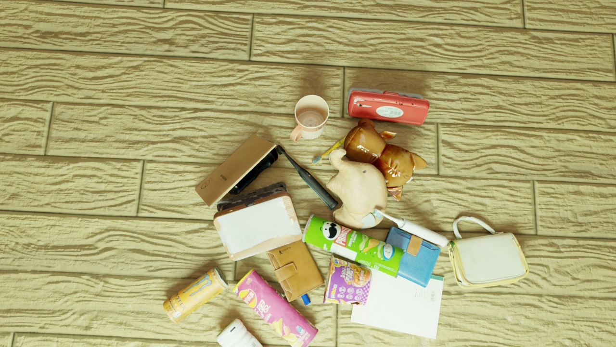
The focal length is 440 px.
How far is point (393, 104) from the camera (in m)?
1.091
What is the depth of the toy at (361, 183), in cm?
103.4
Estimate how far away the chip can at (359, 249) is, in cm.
103.7
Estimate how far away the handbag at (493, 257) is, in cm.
108.0
